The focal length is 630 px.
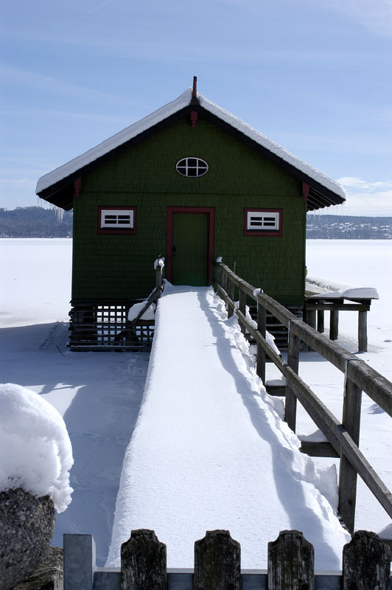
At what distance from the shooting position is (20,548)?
2.14 metres

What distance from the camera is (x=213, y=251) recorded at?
1573cm

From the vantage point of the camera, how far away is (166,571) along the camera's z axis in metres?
2.14

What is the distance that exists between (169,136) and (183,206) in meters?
1.72

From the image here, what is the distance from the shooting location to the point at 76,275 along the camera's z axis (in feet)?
50.6

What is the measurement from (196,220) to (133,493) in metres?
12.3

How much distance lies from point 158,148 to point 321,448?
36.3ft

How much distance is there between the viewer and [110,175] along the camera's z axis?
599 inches

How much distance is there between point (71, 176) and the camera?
14.7 metres

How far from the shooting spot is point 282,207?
15539 millimetres

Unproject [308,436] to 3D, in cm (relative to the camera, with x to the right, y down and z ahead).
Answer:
(99, 125, 553)

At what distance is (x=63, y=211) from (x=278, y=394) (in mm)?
14021

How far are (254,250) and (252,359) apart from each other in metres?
7.88

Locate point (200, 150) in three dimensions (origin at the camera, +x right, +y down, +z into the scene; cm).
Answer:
(10, -351, 1525)

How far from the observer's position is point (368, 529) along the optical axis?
5.55 metres

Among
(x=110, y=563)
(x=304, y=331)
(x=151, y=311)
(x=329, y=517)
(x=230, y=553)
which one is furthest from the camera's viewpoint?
(x=151, y=311)

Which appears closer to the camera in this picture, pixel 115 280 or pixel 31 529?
pixel 31 529

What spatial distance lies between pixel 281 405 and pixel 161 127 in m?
9.85

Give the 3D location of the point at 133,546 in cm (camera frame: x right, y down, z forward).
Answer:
(-21, 84, 210)

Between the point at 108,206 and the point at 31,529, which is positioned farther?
the point at 108,206

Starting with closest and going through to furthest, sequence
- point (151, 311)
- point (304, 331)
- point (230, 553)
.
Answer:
point (230, 553) → point (304, 331) → point (151, 311)

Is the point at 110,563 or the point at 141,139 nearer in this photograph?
the point at 110,563

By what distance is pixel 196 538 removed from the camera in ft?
10.7
